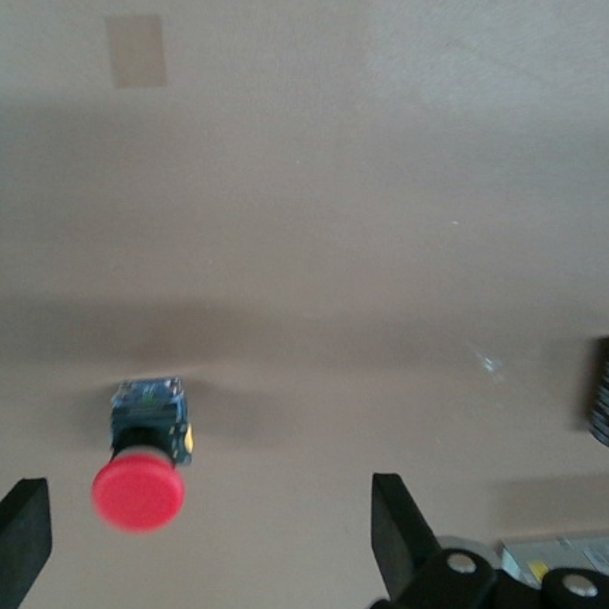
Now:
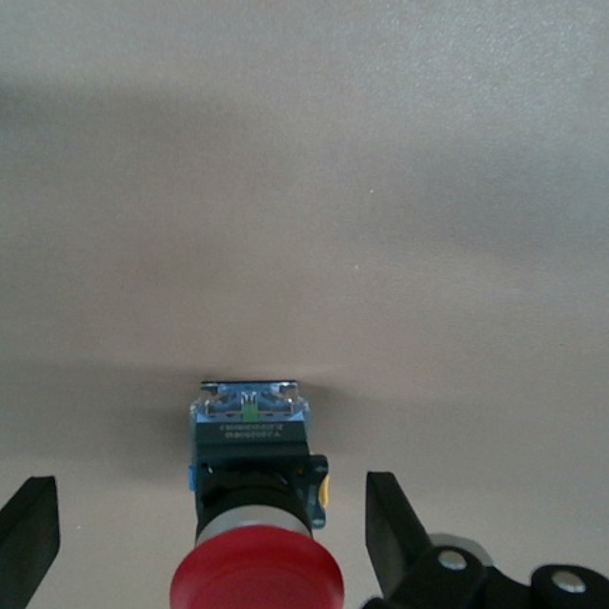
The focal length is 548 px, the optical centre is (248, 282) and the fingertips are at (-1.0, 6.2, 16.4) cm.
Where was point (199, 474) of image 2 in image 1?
[117, 435]
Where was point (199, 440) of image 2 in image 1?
[118, 416]
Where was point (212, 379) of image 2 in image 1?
[128, 379]
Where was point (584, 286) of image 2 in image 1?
[350, 306]
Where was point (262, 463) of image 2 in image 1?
[154, 426]
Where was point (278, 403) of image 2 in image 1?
[166, 393]
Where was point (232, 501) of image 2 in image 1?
[132, 447]
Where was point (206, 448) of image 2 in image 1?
[121, 420]
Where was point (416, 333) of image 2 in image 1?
[252, 343]
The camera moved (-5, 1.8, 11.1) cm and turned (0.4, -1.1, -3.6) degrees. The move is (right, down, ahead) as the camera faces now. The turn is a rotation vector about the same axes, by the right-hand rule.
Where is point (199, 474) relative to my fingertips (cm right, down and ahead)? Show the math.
Same point in image 1: (117, 435)
Lens distortion: small
Without the rotation = (117, 435) rotated by (-0.4, 1.1, 3.6) degrees = (118, 430)
Disparity in x = 118 - 199 = -81 px
Pixels from centre = 118 - 248 = -130 px
Depth = (focal length * move right - pixels from centre * move ahead) / disparity = (548 * (-5) - (-130) * 11.1) / (-81) = (-2740 - (-1443)) / (-81) = -1297 / (-81) = 16.0 cm
Right of the camera = (x - centre x) * depth / focal length = (199 - 248) * 16.0 / 548 = -1.4 cm
Down from the camera = (y - centre y) * depth / focal length = (474 - 282) * 16.0 / 548 = 5.6 cm
Offset = (right, down, depth) - fingertips = (-1.4, 5.6, 16.0) - (-1.0, 6.2, 16.4) = (-0.4, -0.6, -0.4) cm
Between the fingers? yes
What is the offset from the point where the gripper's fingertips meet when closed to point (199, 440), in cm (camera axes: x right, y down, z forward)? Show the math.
Same point in image 1: (118, 416)
Lens distortion: small
Without the rotation = (118, 416) rotated by (-0.4, 1.1, 3.6) degrees = (121, 411)
Disparity in x = 121 - 199 = -78 px
Pixels from centre = 121 - 248 = -127 px
Depth = (focal length * move right - pixels from centre * move ahead) / disparity = (548 * (-5) - (-127) * 11.1) / (-78) = (-2740 - (-1409.7)) / (-78) = -1330.3 / (-78) = 17.1 cm
Right of the camera = (x - centre x) * depth / focal length = (199 - 248) * 17.1 / 548 = -1.5 cm
Down from the camera = (y - centre y) * depth / focal length = (440 - 282) * 17.1 / 548 = 4.9 cm
Offset = (right, down, depth) - fingertips = (-1.5, 4.9, 17.1) - (-1.0, 6.2, 16.4) = (-0.5, -1.3, 0.7) cm
Between the fingers? maybe
